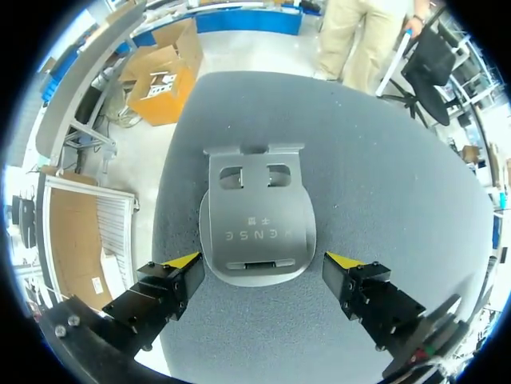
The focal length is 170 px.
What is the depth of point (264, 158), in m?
0.11
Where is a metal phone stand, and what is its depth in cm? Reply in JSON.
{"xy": [255, 217], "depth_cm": 10.1}
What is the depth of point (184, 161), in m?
0.12
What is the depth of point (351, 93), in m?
0.14
